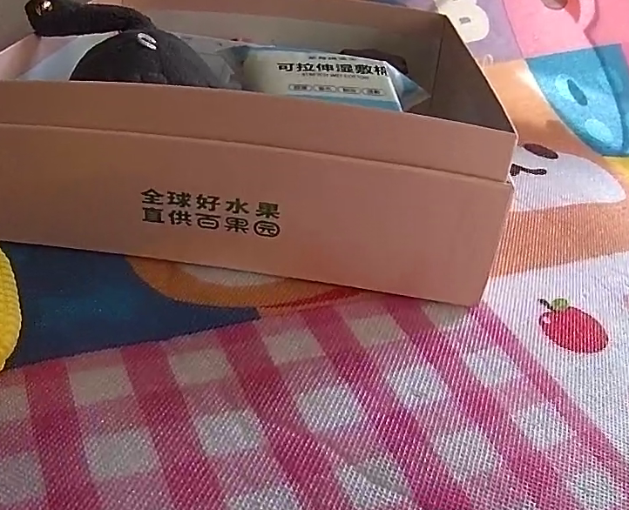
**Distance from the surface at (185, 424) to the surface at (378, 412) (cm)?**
The distance is about 5.5 cm.

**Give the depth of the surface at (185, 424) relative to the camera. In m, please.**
Around 0.172 m.

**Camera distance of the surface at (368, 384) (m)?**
The depth is 0.194 m.

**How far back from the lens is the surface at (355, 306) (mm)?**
The surface at (355, 306) sits about 226 mm away.

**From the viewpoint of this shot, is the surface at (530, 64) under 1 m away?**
Yes.

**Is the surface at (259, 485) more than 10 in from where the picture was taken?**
No.

